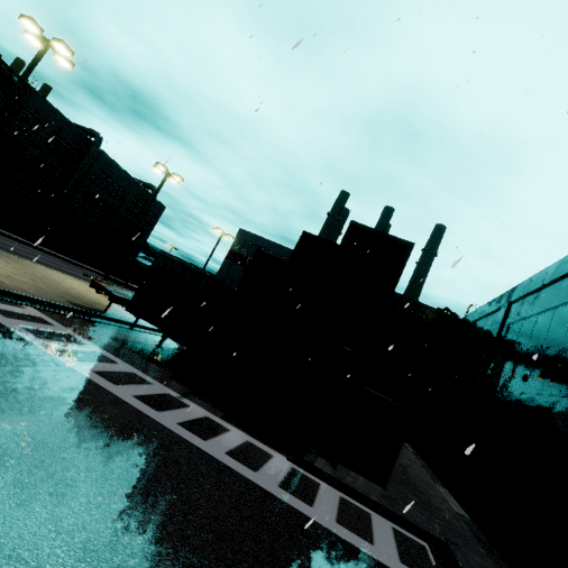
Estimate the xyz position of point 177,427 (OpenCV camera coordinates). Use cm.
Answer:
(-250, 338, 865)

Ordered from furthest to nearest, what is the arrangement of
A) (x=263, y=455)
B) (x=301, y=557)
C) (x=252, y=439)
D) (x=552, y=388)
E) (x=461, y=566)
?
1. (x=552, y=388)
2. (x=252, y=439)
3. (x=263, y=455)
4. (x=461, y=566)
5. (x=301, y=557)

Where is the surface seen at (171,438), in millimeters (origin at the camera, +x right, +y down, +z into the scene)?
(-2401, 3294, 7821)

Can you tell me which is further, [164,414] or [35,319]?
[35,319]

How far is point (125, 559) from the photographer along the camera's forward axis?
404cm

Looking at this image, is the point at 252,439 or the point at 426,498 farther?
the point at 426,498

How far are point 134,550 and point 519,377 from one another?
15.7 meters

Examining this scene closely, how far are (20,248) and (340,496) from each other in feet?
118

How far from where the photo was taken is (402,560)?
736cm

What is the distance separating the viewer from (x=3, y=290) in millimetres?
12544

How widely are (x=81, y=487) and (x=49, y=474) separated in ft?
1.44

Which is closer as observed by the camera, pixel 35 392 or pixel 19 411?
pixel 19 411

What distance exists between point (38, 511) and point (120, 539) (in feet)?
3.14

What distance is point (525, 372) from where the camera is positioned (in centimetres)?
1398

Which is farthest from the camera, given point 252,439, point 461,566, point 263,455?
point 252,439

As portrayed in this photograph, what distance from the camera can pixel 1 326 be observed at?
9686mm

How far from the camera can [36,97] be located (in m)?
39.3

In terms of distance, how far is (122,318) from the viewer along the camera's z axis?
19.6 metres

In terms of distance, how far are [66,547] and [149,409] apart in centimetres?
519

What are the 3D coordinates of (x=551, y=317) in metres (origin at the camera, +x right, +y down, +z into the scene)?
(10.92, 1.34, 14.39)

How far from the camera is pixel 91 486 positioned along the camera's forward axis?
16.4 feet

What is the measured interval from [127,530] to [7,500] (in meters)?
1.36

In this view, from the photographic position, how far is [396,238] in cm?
1320
